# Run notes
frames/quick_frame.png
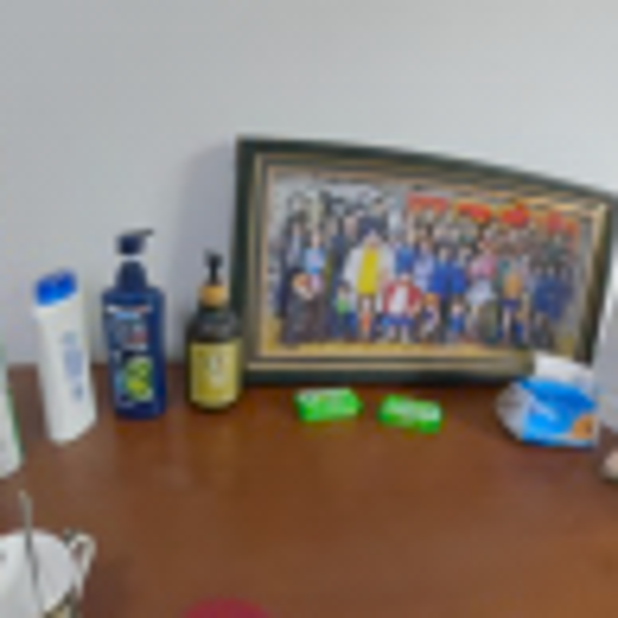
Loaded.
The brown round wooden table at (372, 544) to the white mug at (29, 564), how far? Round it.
34 centimetres
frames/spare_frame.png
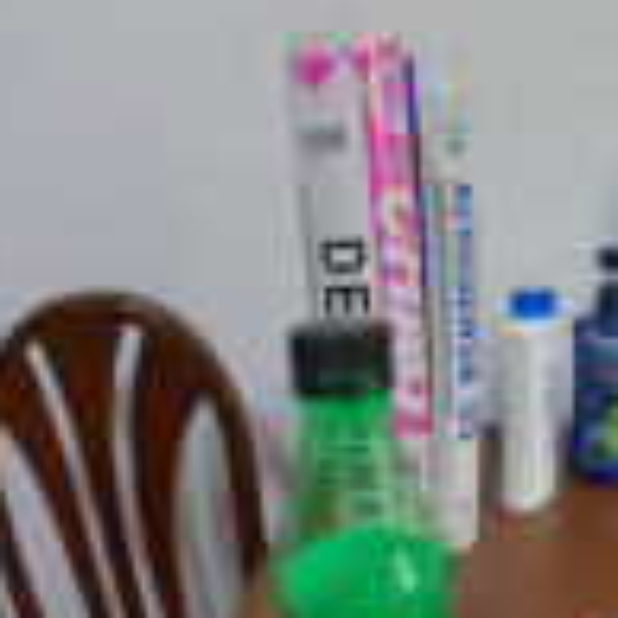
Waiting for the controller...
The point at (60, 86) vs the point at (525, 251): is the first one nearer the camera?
No
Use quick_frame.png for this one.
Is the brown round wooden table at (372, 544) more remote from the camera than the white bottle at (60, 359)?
No
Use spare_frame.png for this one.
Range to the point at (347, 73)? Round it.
29 centimetres
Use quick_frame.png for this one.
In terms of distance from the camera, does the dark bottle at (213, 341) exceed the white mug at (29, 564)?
Yes
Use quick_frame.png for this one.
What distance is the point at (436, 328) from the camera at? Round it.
84 centimetres
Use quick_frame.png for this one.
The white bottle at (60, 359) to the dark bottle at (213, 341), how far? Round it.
19 centimetres
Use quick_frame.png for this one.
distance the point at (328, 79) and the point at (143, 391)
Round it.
50 centimetres
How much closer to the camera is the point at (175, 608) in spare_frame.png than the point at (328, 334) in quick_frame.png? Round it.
16 centimetres
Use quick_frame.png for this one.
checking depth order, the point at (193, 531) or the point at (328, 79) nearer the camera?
The point at (193, 531)
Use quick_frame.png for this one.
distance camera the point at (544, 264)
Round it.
85 centimetres
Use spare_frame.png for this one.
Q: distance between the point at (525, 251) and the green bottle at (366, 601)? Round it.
58 centimetres
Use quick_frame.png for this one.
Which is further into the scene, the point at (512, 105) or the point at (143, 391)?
The point at (512, 105)
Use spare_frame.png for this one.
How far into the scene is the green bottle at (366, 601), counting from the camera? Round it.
15 centimetres
